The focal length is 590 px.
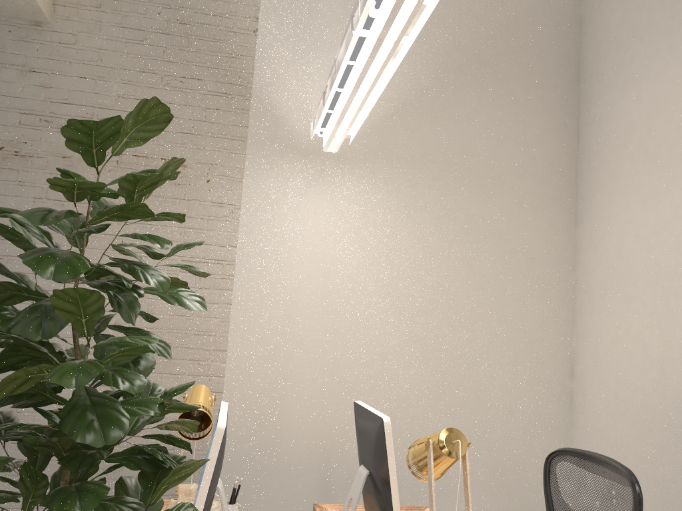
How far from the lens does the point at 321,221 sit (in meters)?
3.26

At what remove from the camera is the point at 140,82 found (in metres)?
3.17

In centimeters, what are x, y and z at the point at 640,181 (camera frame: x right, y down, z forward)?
(152, -42, 299)

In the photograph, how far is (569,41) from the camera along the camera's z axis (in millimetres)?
3665

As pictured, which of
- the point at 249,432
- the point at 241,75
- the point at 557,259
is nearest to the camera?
the point at 249,432

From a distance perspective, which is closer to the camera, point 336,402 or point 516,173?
point 336,402

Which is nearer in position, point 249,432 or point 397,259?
point 249,432

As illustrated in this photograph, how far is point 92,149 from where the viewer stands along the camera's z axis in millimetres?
859

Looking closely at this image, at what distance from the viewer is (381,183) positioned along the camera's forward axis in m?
3.35

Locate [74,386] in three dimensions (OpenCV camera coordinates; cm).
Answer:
(-30, 14, 67)

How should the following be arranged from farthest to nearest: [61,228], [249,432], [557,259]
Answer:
[557,259], [249,432], [61,228]

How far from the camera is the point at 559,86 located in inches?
142

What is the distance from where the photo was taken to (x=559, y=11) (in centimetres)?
368

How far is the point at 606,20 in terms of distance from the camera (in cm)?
342

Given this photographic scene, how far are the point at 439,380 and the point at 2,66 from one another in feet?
9.35

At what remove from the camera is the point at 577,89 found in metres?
3.64

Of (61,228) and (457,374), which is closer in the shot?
(61,228)

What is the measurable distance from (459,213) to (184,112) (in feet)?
5.36

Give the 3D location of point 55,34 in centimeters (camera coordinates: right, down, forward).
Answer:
(-151, -121, 312)

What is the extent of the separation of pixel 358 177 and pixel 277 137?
1.65ft

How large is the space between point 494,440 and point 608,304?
972 millimetres

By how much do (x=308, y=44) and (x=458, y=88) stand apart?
0.91 meters

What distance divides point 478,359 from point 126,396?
2.66m
